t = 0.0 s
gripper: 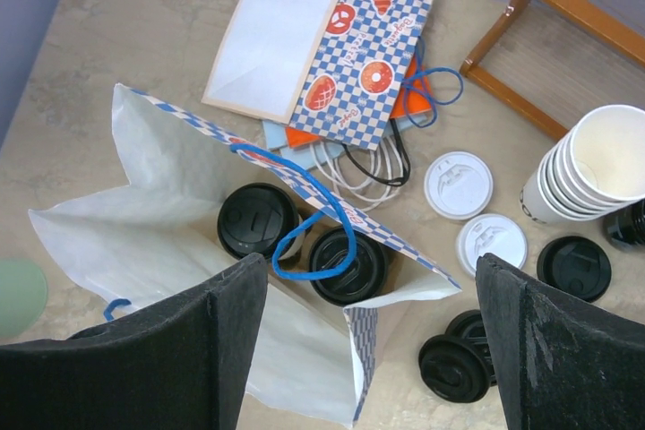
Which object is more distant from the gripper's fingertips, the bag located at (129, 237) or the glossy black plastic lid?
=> The glossy black plastic lid
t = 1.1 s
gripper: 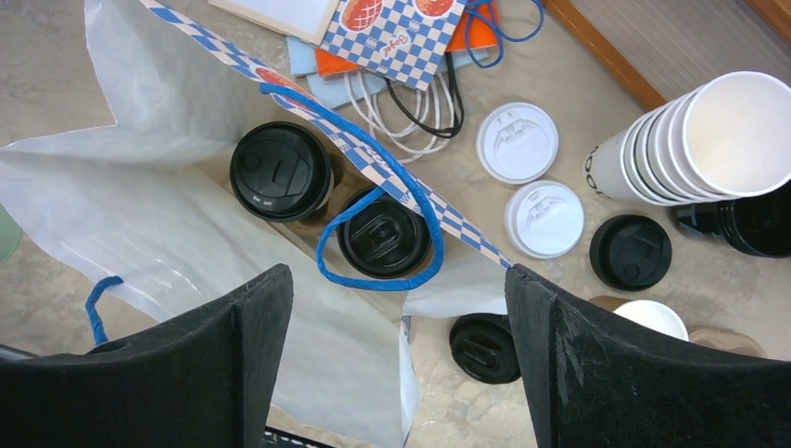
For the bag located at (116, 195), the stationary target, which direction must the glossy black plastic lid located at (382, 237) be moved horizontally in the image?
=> Left
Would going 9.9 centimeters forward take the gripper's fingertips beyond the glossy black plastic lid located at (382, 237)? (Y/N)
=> N
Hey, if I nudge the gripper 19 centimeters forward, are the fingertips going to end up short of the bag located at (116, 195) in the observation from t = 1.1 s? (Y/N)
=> N
